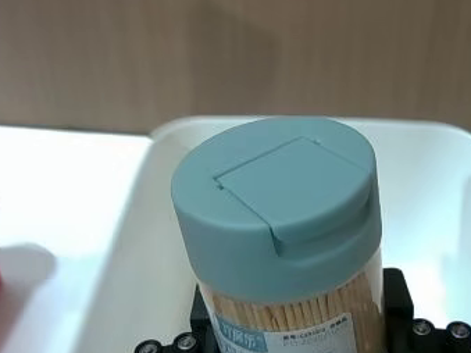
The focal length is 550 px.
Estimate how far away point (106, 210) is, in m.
0.431
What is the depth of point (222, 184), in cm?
11.4
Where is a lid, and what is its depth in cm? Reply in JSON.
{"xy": [277, 199], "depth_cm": 10.7}
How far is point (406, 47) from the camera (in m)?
0.439
